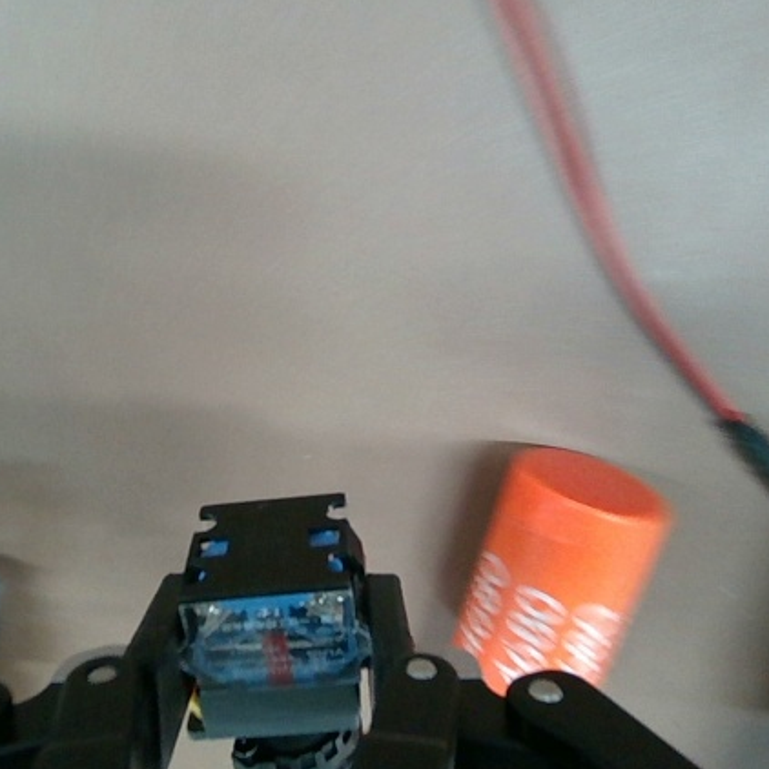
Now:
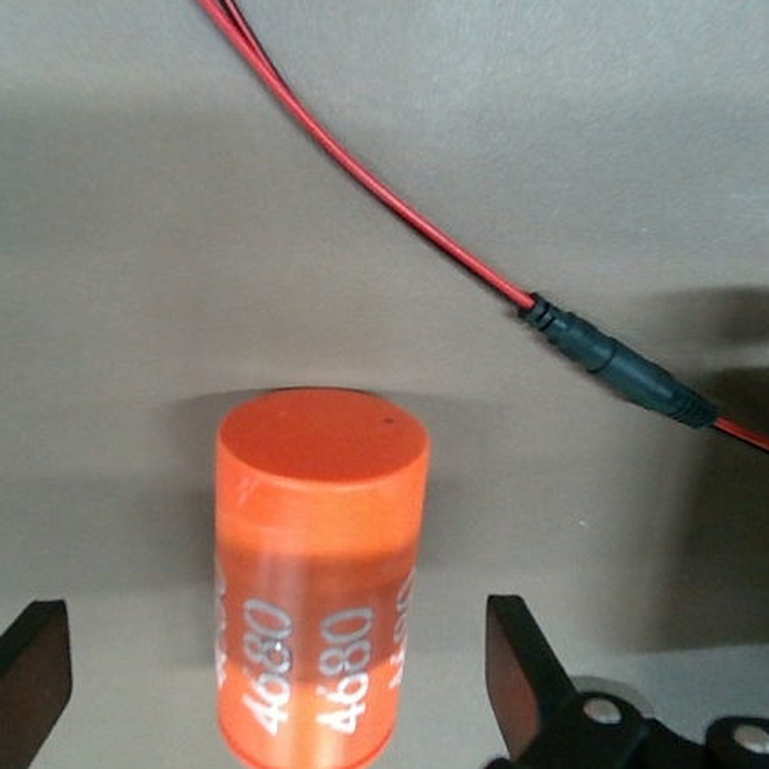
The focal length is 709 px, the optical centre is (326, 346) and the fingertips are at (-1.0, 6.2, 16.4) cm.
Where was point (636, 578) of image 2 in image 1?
[758, 647]
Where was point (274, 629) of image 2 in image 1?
[541, 612]
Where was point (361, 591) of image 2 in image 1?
[611, 597]
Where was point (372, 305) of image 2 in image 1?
[625, 399]
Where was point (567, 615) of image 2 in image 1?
[701, 664]
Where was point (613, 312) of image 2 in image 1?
out of view
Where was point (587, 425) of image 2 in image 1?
[749, 516]
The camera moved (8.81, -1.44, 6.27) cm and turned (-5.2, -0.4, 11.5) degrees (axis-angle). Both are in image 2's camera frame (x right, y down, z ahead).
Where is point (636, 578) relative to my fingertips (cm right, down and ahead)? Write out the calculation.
Same point in image 1: (758, 647)
Lens distortion: small
With the camera's turn undone = (758, 647) rotated by (5.2, 0.4, -11.5) degrees = (797, 486)
Disparity in x = 797 − 636 = 161 px
Pixels from centre = 797 − 326 = 471 px
Depth = (focal length × move right − pixels from centre × move ahead) ÷ disparity = (709 × 8.81 − 471 × 6.27) ÷ 161 = (6246.29 − 2953.17) ÷ 161 = 3293.12 ÷ 161 = 20.5 cm
Right of the camera ≈ 9.1 cm
Down from the camera ≈ 6.8 cm
Offset = (right, down, depth) − fingertips = (9.1, 6.8, 20.5) − (-1.0, 6.2, 16.4) = (10.1, 0.6, 4.1) cm
Between the fingers? no
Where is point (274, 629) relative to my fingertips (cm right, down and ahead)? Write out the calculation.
Same point in image 1: (541, 612)
Lens distortion: small
With the camera's turn undone = (541, 612) rotated by (5.2, 0.4, -11.5) degrees = (582, 495)
Disparity in x = 582 − 274 = 308 px
Pixels from centre = 582 − 326 = 256 px
Depth = (focal length × move right − pixels from centre × move ahead) ÷ disparity = (709 × 8.81 − 256 × 6.27) ÷ 308 = (6246.29 − 1605.12) ÷ 308 = 4641.17 ÷ 308 = 15.1 cm
Right of the camera = (x − centre x) × depth ÷ focal length = (274 − 326) × 15.1 ÷ 709 = -1.1 cm
Down from the camera = (y − centre y) × depth ÷ focal length = (629 − 346) × 15.1 ÷ 709 = 6.0 cm
Offset = (right, down, depth) − fingertips = (-1.1, 6.0, 15.1) − (-1.0, 6.2, 16.4) = (-0.1, -0.2, -1.3) cm
Between the fingers? yes
